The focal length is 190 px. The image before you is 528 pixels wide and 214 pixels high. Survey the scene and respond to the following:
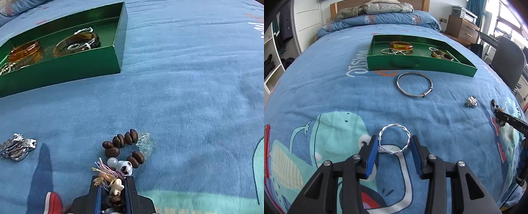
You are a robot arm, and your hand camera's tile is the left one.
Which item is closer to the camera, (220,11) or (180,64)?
(180,64)

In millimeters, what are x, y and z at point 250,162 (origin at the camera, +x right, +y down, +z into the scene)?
(85, 35, 109)

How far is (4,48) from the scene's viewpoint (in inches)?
14.41

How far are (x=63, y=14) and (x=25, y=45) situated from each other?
265 mm

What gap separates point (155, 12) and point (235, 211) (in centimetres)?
37.4

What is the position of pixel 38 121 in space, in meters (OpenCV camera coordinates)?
(-0.096, 0.013, 0.176)

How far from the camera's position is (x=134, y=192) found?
0.096 m

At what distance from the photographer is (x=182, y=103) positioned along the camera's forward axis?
0.522ft

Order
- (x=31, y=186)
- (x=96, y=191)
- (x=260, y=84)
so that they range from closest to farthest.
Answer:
(x=96, y=191) → (x=31, y=186) → (x=260, y=84)

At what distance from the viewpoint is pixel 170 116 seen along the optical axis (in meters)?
0.152

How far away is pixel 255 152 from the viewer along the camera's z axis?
0.114m

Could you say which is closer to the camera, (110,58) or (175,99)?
(175,99)

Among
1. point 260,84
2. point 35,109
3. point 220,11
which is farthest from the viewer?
point 220,11

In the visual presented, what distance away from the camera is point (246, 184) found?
0.327 ft

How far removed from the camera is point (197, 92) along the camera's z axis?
0.166 meters

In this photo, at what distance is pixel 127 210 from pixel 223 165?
2.86 inches

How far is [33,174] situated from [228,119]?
166mm

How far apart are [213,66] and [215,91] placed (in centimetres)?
4.2

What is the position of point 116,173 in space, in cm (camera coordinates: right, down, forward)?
(-1.0, 4.3, 11.6)

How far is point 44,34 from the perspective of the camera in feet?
1.256

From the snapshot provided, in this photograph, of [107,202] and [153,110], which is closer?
[107,202]

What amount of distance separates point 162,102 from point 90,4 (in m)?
0.557

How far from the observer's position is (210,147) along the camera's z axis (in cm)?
12.6
